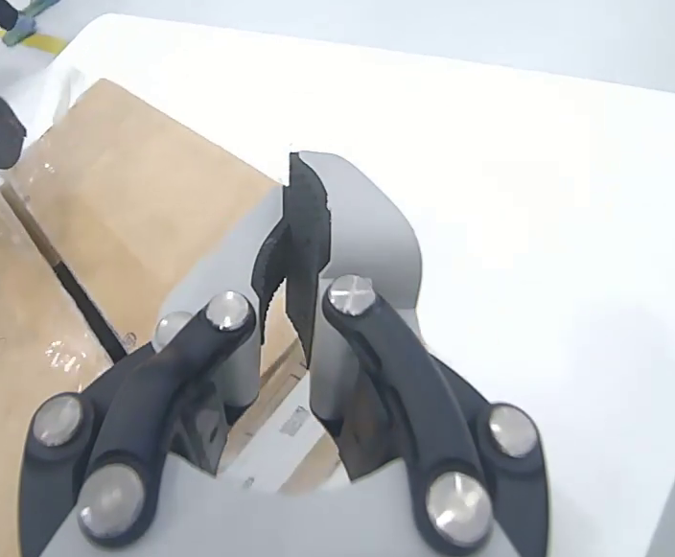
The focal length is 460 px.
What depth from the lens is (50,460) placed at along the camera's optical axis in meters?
0.068

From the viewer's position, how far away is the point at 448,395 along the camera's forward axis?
76 mm

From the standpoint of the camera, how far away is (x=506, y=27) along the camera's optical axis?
1.216 meters

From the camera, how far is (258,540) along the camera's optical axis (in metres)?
0.060

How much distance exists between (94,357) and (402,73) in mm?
384

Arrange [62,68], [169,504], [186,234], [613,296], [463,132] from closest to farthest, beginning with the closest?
[169,504], [186,234], [613,296], [463,132], [62,68]

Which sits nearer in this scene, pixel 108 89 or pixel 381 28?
pixel 108 89

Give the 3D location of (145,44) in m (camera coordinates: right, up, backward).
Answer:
(-0.316, 0.371, -0.667)

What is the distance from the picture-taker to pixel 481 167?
390 millimetres

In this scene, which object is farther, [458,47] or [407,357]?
[458,47]

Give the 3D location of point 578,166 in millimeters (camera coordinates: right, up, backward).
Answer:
(187, 85, -363)

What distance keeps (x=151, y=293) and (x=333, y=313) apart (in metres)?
0.192

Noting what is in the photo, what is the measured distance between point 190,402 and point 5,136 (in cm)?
30.5

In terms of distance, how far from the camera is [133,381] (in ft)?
0.238

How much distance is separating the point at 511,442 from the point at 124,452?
0.056 meters

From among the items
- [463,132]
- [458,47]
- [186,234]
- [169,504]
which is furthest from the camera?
[458,47]

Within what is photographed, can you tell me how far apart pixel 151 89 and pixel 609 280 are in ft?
1.975

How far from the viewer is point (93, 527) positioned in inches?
2.24

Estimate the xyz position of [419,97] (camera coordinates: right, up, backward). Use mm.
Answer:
(78, 175, -438)

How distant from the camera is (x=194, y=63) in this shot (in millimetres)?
599

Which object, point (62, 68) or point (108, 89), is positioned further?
point (62, 68)

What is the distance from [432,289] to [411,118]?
6.76 inches

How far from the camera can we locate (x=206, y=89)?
22.26 inches
